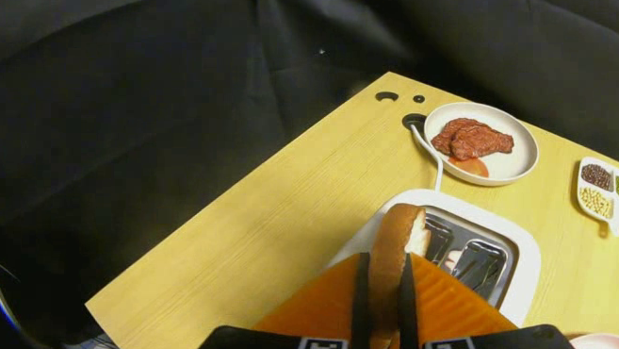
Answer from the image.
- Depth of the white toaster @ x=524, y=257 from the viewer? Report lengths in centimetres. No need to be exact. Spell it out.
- fifteen centimetres
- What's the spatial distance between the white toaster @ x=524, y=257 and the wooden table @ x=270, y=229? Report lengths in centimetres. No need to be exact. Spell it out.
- twenty-nine centimetres
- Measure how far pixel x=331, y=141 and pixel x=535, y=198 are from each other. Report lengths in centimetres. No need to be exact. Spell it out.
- thirty-four centimetres
